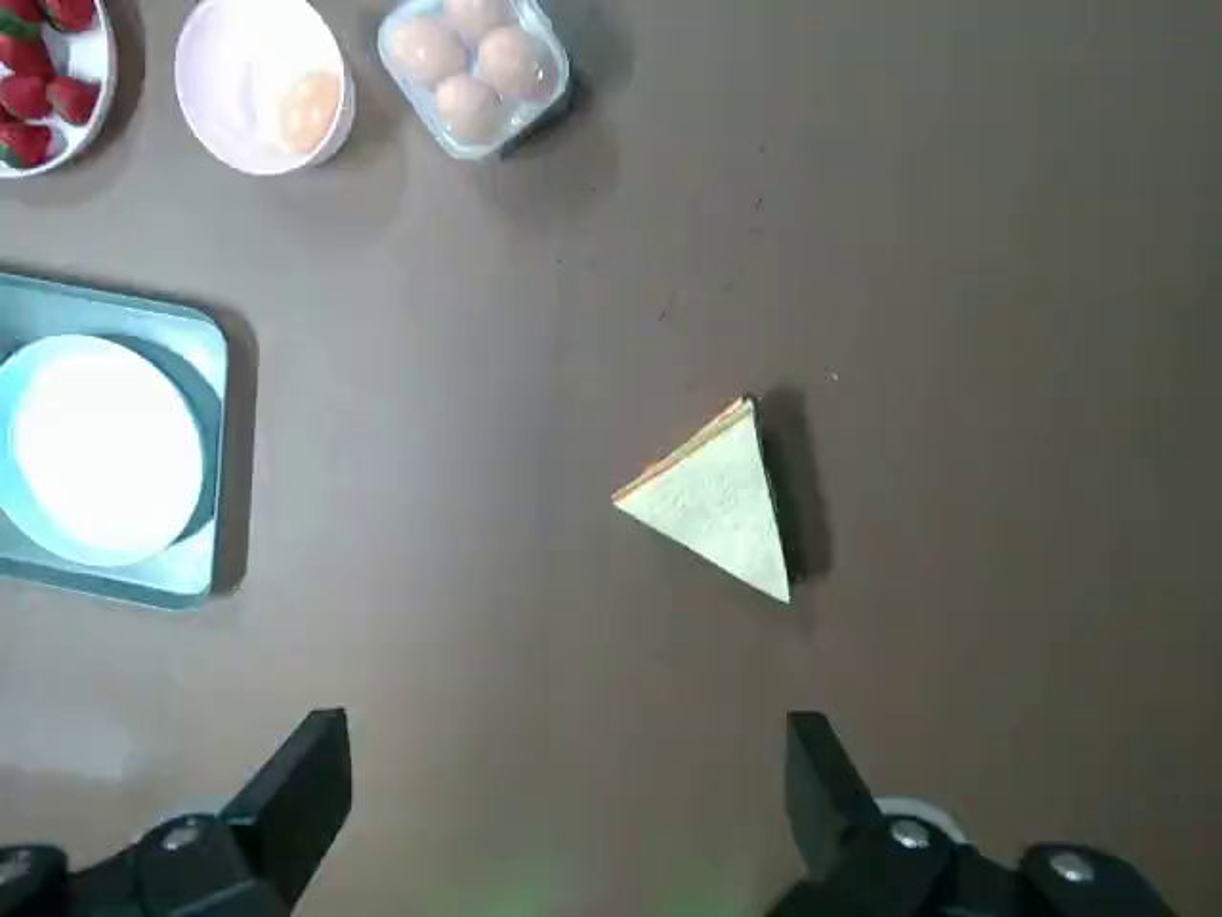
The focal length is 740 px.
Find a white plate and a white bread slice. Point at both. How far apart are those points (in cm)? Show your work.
White plate: pixel (83, 56), depth ~ 53.6 cm
White bread slice: pixel (707, 495), depth ~ 51.8 cm
Difference in the image plane ~ 55.4 cm
Depth difference = 53.6 - 51.8 = 1.8 cm
Straight-line distance = sqrt(difference in the image plane**2 + depth difference**2) = sqrt(55.4**2 + 1.8**2) = 55.4 cm
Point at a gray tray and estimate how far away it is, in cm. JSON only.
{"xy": [172, 335], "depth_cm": 56.9}
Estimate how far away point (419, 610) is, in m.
0.606
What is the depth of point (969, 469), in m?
0.544
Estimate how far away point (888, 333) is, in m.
0.530
